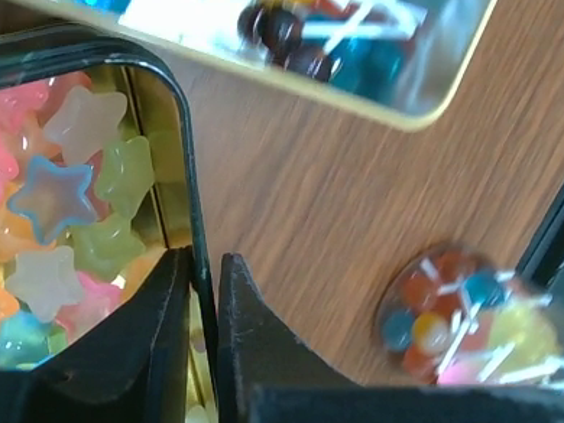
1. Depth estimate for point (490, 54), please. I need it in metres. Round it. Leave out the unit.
0.21
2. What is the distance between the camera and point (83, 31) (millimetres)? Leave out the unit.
128
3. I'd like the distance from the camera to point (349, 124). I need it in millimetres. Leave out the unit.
194
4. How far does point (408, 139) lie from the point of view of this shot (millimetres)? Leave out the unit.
212
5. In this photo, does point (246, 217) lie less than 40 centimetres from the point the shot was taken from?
yep
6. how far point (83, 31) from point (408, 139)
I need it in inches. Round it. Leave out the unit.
5
